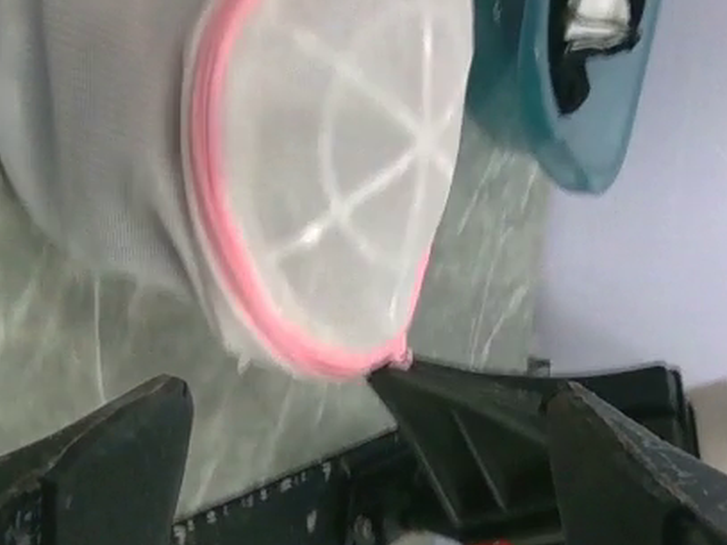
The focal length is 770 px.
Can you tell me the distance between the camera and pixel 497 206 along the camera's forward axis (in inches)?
25.27

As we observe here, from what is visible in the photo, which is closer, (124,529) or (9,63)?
(124,529)

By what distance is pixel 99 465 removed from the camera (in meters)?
0.104

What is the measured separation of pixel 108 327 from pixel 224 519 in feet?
0.443

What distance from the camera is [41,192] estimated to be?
0.827ft

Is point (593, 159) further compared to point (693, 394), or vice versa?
point (593, 159)

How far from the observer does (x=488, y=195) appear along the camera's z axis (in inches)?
24.41

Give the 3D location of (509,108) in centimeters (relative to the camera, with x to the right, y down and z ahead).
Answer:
(10.2, -11.4, 53.7)

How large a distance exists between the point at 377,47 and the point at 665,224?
0.567 m

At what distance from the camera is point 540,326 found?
80.7 centimetres

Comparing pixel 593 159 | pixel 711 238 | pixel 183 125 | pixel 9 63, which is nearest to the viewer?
pixel 183 125

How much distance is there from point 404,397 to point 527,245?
0.438 metres

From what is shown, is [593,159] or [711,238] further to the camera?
[711,238]

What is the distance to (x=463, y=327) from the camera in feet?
2.027

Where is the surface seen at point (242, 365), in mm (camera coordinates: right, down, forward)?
(-62, 48, 398)

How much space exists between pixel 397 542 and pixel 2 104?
0.421 m

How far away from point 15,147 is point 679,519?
0.232 metres

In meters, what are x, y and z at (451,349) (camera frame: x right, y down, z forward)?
(0.070, 0.061, 0.606)

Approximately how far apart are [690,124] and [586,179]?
225 mm

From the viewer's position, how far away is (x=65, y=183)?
0.237m

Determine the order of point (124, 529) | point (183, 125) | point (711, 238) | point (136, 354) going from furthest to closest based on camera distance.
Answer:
point (711, 238) > point (136, 354) > point (183, 125) > point (124, 529)

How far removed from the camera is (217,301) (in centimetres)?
22.5

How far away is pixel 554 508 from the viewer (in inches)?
11.87
